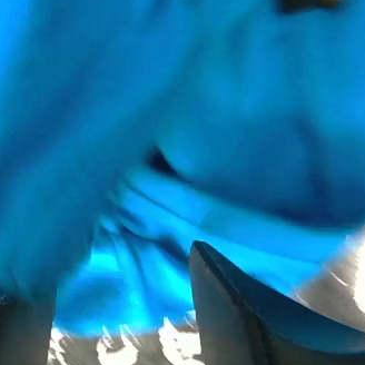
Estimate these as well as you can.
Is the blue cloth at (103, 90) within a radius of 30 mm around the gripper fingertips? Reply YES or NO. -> NO
